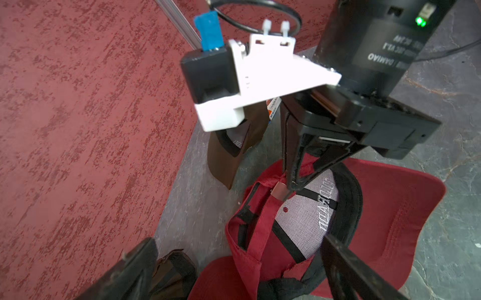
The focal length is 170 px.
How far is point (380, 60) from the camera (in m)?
0.10
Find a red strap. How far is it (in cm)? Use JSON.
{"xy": [264, 224], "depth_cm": 19.3}
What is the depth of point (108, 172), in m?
0.43
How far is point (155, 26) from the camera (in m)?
0.54
